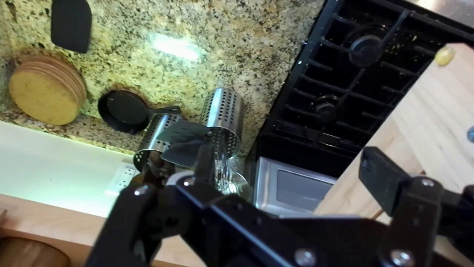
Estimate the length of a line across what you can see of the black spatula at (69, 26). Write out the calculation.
Physical span ≈ 10.4 cm
Opposite edges: (51, 26), (91, 26)
Apparent span = 91 - 51 = 40 px
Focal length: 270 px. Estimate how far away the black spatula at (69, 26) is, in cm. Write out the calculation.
Depth = focal length × physical span / apparent span = 270 × 10.4 / 40 = 70.2 cm
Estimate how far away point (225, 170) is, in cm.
69.5
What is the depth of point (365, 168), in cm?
15.6
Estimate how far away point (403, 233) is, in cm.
7.8
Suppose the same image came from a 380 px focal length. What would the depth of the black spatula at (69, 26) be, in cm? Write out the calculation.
Depth = focal length × physical span / apparent span = 380 × 10.4 / 40 = 98.8 cm
